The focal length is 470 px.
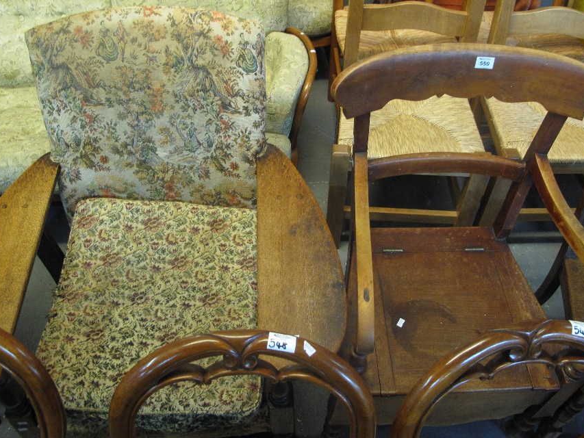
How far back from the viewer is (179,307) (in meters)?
1.00

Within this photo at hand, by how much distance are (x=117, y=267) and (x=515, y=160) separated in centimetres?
91

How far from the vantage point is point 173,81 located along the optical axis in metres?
1.03

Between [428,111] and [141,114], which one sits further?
[428,111]

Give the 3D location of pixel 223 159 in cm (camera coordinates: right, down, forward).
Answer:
(-16, -14, 112)

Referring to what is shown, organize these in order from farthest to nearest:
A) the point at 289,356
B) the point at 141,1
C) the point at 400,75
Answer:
the point at 141,1 → the point at 400,75 → the point at 289,356

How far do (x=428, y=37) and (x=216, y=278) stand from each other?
1.26m

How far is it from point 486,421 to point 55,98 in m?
1.31

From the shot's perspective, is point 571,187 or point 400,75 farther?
point 571,187

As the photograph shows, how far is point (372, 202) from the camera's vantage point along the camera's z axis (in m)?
1.85

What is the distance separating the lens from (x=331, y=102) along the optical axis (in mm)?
2388

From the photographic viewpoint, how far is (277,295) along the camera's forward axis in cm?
84

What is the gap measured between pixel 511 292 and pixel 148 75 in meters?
0.92

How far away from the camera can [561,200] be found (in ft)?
3.00

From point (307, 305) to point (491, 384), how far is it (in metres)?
0.39

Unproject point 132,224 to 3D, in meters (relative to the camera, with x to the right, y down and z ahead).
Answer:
(-0.38, 0.01, 1.14)

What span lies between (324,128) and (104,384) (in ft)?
5.26

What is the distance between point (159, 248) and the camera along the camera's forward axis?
1105mm

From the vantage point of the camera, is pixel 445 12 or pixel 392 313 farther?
pixel 445 12

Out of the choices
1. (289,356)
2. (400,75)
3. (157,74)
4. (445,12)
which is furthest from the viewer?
(445,12)

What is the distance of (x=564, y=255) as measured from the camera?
3.73 feet

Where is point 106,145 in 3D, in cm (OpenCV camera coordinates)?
(-43, -17, 111)

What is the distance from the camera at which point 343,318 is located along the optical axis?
0.81 m
